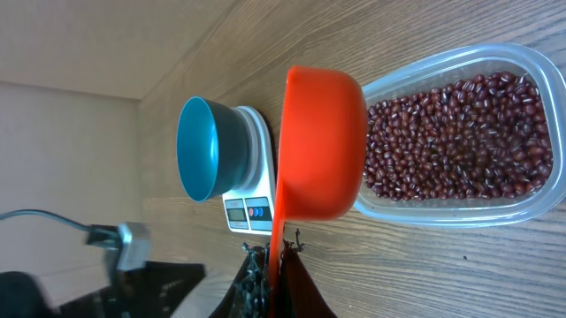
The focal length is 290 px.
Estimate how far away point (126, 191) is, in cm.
108.3
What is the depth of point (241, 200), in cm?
50.0
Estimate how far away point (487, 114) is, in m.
0.208
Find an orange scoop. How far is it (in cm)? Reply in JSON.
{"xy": [325, 113], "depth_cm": 8.9}
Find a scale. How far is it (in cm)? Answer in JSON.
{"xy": [248, 200], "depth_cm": 48.2}
